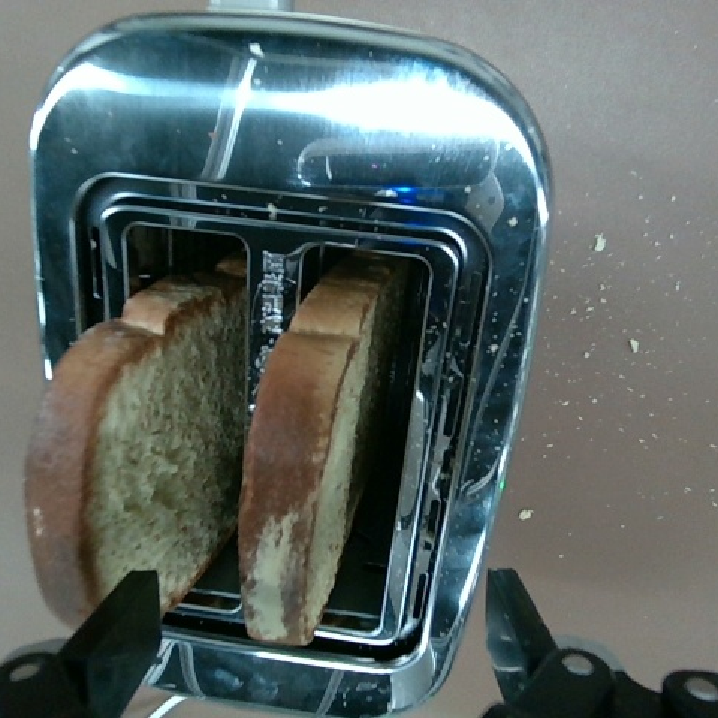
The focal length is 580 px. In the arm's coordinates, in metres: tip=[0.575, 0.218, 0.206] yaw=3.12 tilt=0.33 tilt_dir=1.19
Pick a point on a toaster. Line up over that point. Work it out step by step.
Toaster: at (287, 141)
Spot straight below the gripper: (324, 584)
Error right in the image ~ -0.010 m
Error up in the image ~ 0.117 m
Image right, in the arm's axes = (cos(yaw), sin(yaw)) = (cos(3.12), sin(3.12)) = (-1.000, 0.022)
Image up, in the arm's axes = (-sin(yaw), cos(yaw)) = (-0.022, -1.000)
Move = error right * image right + error up * image up = -0.010 * (-1.000, 0.022) + 0.117 * (-0.022, -1.000) = (0.007, -0.117) m
Target = tip + move = (0.575, 0.218) + (0.007, -0.117) = (0.582, 0.101) m
Length of the move = sqrt(0.007**2 + (-0.117)**2) = 0.117 m
Lined up already (within 0.02 m)? 0.117 >= 0.02, so no
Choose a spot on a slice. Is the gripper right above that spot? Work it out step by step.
Slice: at (135, 455)
Spot straight below the gripper: (324, 584)
Error right in the image ~ -0.051 m
Error up in the image ~ 0.038 m
Image right, in the arm's axes = (cos(yaw), sin(yaw)) = (cos(3.12), sin(3.12)) = (-1.000, 0.022)
Image up, in the arm's axes = (-sin(yaw), cos(yaw)) = (-0.022, -1.000)
Move = error right * image right + error up * image up = -0.051 * (-1.000, 0.022) + 0.038 * (-0.022, -1.000) = (0.050, -0.039) m
Target = tip + move = (0.575, 0.218) + (0.050, -0.039) = (0.625, 0.179) m
Length of the move = sqrt(0.050**2 + (-0.039)**2) = 0.063 m
Lined up (within 0.02 m)? 0.063 >= 0.02, so no
